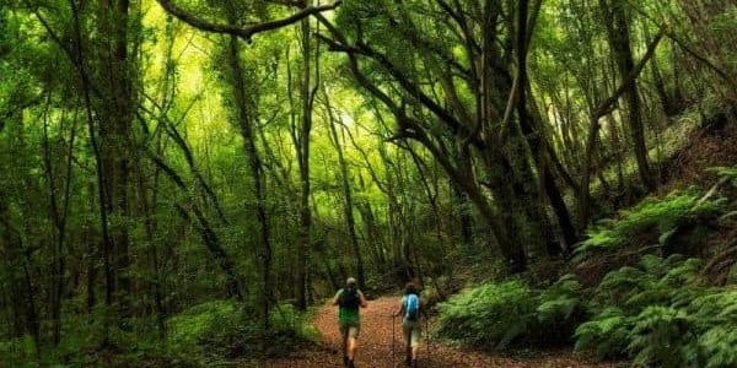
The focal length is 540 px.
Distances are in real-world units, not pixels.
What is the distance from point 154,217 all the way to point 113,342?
88.6 inches

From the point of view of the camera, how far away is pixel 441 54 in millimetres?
13828

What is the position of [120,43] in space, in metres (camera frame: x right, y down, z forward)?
(-4.63, -2.63, 10.16)

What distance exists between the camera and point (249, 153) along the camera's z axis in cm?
1169

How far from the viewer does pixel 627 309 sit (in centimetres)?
883

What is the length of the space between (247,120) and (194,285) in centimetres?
379

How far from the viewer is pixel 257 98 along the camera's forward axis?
46.5 feet

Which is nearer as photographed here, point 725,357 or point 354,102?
point 725,357

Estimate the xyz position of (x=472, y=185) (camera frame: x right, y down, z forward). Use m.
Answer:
(2.50, 0.04, 13.05)

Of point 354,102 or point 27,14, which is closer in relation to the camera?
point 27,14

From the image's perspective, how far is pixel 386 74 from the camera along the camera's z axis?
14.3 meters

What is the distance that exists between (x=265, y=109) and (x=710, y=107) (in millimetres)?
12609

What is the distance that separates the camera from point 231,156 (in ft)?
60.7

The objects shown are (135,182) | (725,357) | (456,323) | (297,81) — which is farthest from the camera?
(297,81)

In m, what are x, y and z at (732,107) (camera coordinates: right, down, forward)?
(8.27, -1.74, 12.33)

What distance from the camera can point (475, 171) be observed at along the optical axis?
19.4 m

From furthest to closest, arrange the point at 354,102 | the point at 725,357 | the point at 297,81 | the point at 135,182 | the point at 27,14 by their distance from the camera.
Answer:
1. the point at 354,102
2. the point at 297,81
3. the point at 135,182
4. the point at 27,14
5. the point at 725,357

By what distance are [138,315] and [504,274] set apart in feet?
28.7

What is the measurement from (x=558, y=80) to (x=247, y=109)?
10870 millimetres

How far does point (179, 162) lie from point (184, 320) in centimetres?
740

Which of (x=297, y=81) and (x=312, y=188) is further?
(x=312, y=188)

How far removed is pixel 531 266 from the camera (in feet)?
45.5

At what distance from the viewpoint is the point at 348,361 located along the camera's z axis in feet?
31.2
